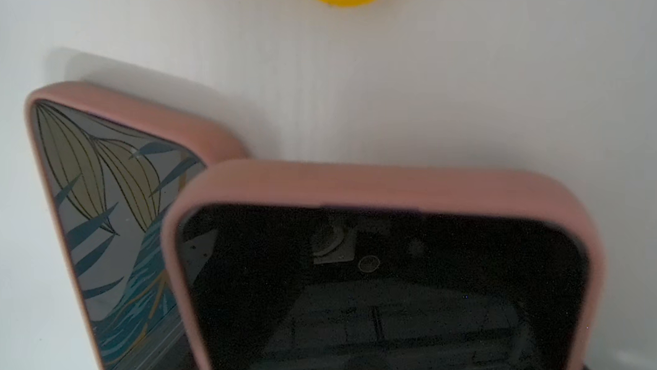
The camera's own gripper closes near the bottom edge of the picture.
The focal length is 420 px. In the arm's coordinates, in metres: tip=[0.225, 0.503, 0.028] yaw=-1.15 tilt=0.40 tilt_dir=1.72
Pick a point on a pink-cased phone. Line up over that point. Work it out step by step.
Pink-cased phone: pixel (121, 149)
Where the gripper would land: (401, 321)
Offset right in the picture ≈ -0.074 m
Offset up in the picture ≈ 0.038 m
Picture right, in the arm's axes = (cos(yaw), sin(yaw)) = (cos(-1.15), sin(-1.15)) = (0.408, -0.913)
Picture up, in the arm's axes = (-sin(yaw), cos(yaw)) = (0.913, 0.408)
Move = offset right × picture right + offset up × picture up = -0.074 × (0.408, -0.913) + 0.038 × (0.913, 0.408) = (0.005, 0.083) m
Target = tip + move = (0.225, 0.503) + (0.005, 0.083) = (0.230, 0.586) m
Length of the move = √(0.005² + 0.083²) = 0.083 m
Lined up before moving (within 0.02 m)? 0.083 ≥ 0.02, so no
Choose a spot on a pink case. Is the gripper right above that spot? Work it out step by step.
Pink case: pixel (187, 131)
Where the gripper would land: (401, 321)
Offset right in the picture ≈ -0.053 m
Offset up in the picture ≈ 0.045 m
Picture right, in the arm's axes = (cos(yaw), sin(yaw)) = (cos(-1.15), sin(-1.15)) = (0.408, -0.913)
Picture up, in the arm's axes = (-sin(yaw), cos(yaw)) = (0.913, 0.408)
Move = offset right × picture right + offset up × picture up = -0.053 × (0.408, -0.913) + 0.045 × (0.913, 0.408) = (0.019, 0.067) m
Target = tip + move = (0.225, 0.503) + (0.019, 0.067) = (0.244, 0.570) m
Length of the move = √(0.019² + 0.067²) = 0.070 m
Lined up (within 0.02 m)? 0.070 ≥ 0.02, so no
